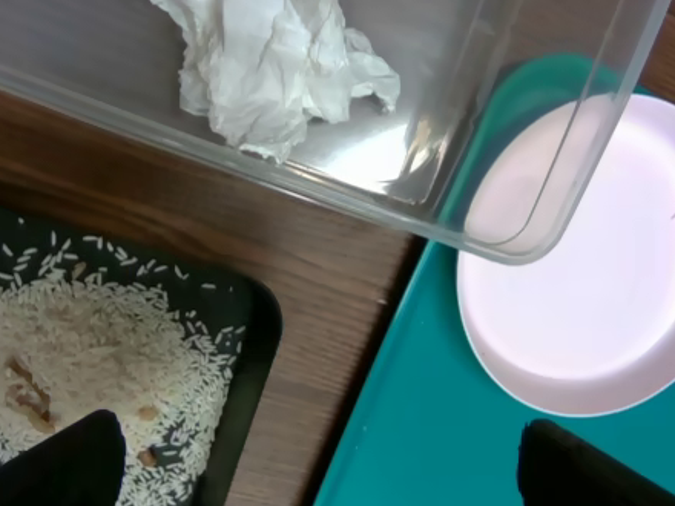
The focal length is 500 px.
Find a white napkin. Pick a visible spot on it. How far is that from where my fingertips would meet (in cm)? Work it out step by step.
Where the fingertips would meet: at (318, 438), depth ~ 9.5 cm
White napkin: at (279, 66), depth ~ 21.1 cm
Forward = object depth - fingertip depth = 21.1 - 9.5 = 11.6 cm
Right of the fingertips ~ -1.7 cm
Down from the fingertips ~ -11.6 cm
Straight-line distance = sqrt(forward**2 + right**2 + down**2) = sqrt(11.6**2 + (-1.7)**2 + (-11.6)**2) = 16.5 cm
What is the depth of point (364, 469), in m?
0.299
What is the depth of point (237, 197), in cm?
25.7
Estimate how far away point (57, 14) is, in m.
0.226
